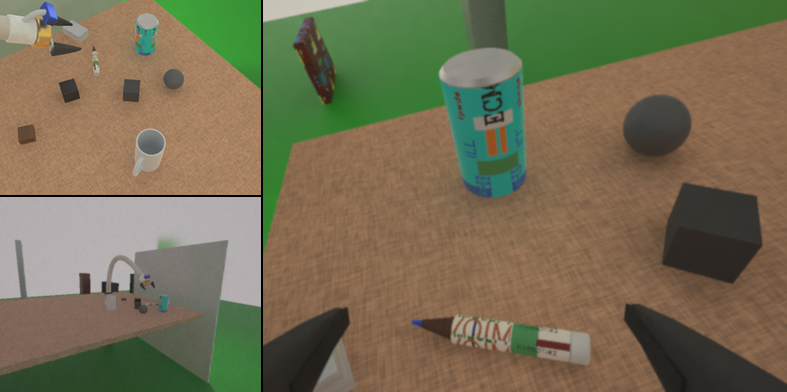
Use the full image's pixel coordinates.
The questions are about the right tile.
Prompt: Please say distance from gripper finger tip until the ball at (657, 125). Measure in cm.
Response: Estimated at 27.0cm.

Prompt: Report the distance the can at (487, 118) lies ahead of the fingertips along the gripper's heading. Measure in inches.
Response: I'd say 6.9in.

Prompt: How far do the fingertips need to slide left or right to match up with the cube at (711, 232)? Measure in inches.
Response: I'd say 5.7in to the right.

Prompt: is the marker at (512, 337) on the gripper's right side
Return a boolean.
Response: true

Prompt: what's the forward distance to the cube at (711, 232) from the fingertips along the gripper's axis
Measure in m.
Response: Still 0.110m.

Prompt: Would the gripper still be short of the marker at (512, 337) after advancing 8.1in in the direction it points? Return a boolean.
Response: false

